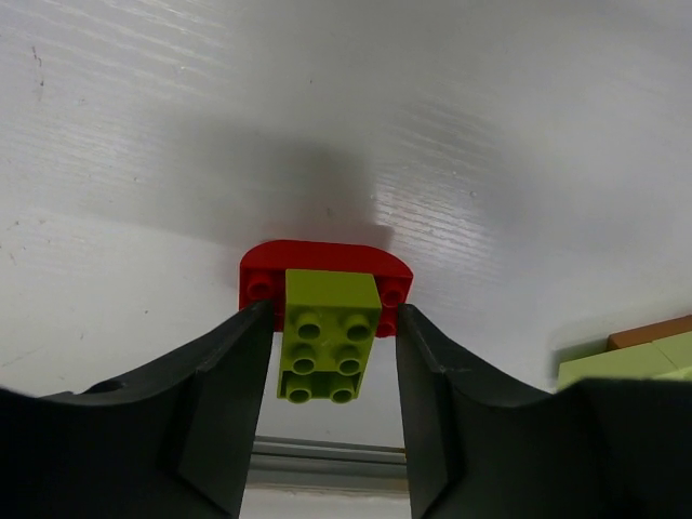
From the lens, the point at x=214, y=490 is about 8.5 cm away.
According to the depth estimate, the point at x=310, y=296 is 13.5 cm from the camera.
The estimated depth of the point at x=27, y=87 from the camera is 12.4 cm.
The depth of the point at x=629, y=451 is 3.3 cm.
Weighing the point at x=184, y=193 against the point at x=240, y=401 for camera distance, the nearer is the point at x=240, y=401.
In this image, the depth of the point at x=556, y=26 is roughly 13.1 cm.
